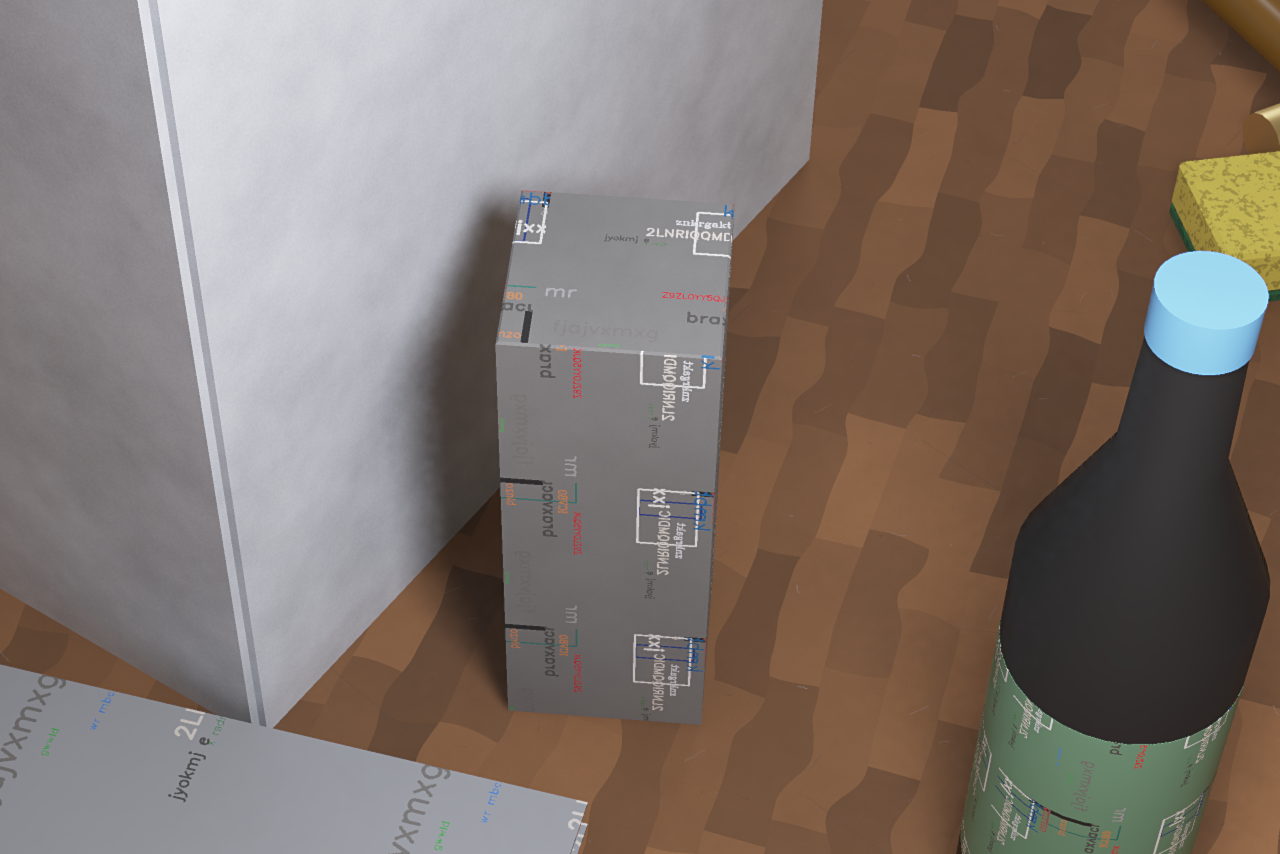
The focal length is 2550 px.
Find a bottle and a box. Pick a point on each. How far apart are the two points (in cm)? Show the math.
Bottle: at (1132, 602), depth ≈ 72.5 cm
Box: at (611, 451), depth ≈ 84.0 cm
Gap across the image ≈ 15.5 cm
Depth gap = 84.0 - 72.5 = 11.5 cm
Distance = sqrt(gap across the image^2 + depth gap^2) = sqrt(15.5^2 + 11.5^2) = 19.3 cm
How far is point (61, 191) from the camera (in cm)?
77.8
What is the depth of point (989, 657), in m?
0.97
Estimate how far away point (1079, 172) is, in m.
1.16
